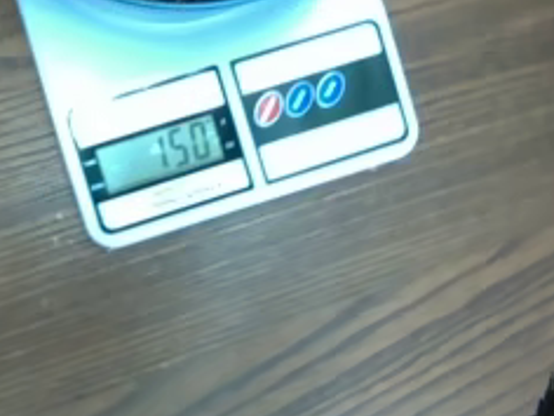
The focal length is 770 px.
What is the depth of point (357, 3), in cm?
33.8
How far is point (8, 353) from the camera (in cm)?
33.5
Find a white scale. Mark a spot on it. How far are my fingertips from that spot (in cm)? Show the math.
Where the fingertips would meet: pixel (179, 409), depth ≈ 9.5 cm
White scale: pixel (228, 104), depth ≈ 33.3 cm
Forward = object depth - fingertip depth = 33.3 - 9.5 = 23.8 cm
Right of the fingertips ≈ 1.9 cm
Down from the fingertips ≈ -4.9 cm
Total distance = sqrt(forward^2 + right^2 + down^2) = sqrt(23.8^2 + 1.9^2 + (-4.9)^2) = 24.4 cm
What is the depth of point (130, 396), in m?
0.336
